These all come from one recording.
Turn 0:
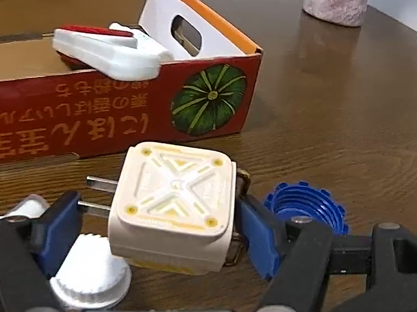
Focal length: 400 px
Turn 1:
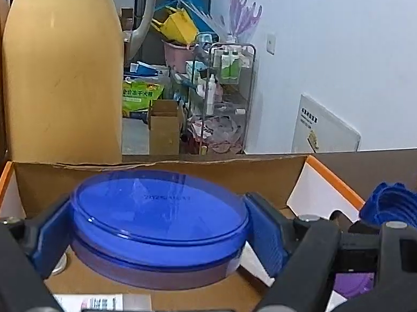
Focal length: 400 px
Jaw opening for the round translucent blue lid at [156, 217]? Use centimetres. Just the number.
5.8

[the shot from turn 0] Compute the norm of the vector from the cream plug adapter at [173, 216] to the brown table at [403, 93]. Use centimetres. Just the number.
40.2

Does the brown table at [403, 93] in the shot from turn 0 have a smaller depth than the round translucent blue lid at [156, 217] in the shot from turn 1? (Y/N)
N

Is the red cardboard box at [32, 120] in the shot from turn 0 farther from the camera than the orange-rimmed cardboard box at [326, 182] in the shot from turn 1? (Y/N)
N

